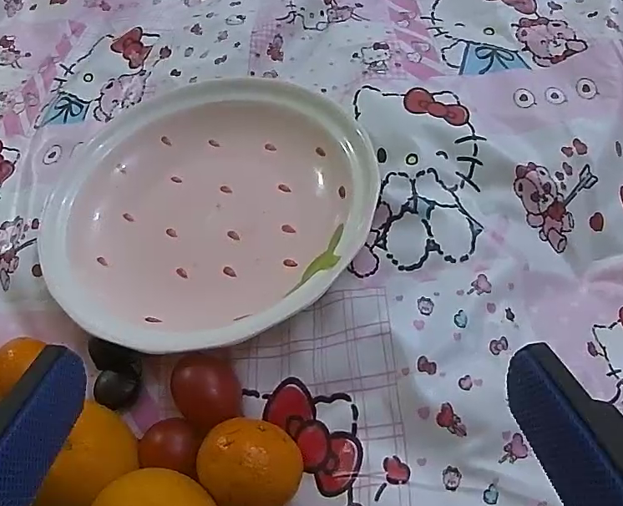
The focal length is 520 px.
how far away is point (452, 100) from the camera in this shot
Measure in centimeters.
Point (452, 100) sits about 31.2 centimetres away.
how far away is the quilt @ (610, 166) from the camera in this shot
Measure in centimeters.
The quilt @ (610, 166) sits about 26.6 centimetres away.
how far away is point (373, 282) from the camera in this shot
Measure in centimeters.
Point (373, 282) sits about 25.5 centimetres away.
